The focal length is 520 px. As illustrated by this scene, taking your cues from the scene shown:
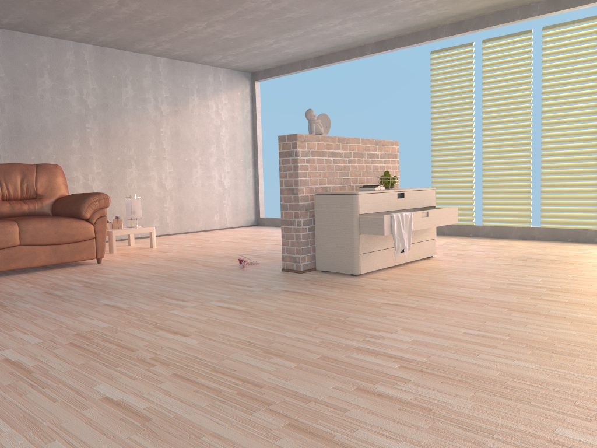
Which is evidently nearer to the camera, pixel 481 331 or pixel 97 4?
pixel 481 331

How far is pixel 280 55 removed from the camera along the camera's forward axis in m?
7.22

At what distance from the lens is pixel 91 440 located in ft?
4.68

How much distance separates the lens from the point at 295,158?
3.89 metres

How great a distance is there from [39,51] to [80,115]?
0.82m

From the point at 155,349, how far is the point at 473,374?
1.29 meters

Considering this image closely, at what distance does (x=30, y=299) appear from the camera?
3302 millimetres

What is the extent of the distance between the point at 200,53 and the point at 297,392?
6174 millimetres

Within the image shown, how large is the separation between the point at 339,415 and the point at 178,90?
259 inches

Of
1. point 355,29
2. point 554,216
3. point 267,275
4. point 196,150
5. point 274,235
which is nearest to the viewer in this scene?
point 267,275

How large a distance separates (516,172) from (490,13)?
176 cm

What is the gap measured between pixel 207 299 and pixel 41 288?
136 centimetres

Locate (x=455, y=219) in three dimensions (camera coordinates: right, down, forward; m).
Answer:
(1.31, -0.04, 4.34)

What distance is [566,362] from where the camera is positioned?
1912 mm

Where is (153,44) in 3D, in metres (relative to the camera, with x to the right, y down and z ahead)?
(-1.81, -2.25, 6.46)

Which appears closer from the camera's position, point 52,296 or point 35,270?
point 52,296

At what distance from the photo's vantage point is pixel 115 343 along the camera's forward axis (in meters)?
2.31

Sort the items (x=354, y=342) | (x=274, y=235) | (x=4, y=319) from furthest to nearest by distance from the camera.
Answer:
1. (x=274, y=235)
2. (x=4, y=319)
3. (x=354, y=342)

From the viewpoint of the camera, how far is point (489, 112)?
5.79 meters

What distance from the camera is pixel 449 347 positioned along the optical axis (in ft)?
6.97

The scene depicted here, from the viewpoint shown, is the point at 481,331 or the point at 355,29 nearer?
the point at 481,331

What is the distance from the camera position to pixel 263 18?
18.3ft

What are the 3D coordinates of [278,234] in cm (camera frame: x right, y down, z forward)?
(-26, 15, 695)
